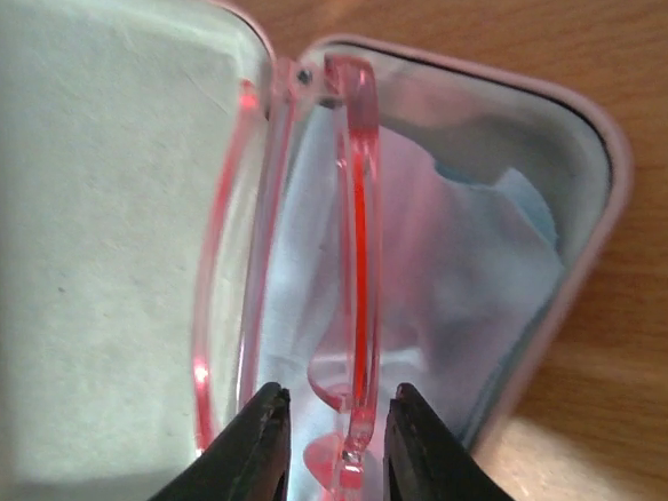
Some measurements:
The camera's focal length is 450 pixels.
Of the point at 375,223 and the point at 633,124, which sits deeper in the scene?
That would be the point at 375,223.
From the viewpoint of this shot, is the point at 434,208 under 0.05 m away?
nope
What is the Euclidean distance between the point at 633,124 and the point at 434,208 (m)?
Roughly 0.036 m in a straight line.
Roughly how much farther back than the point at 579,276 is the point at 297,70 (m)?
Something like 0.031 m.
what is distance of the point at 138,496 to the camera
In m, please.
That's 0.135 m.
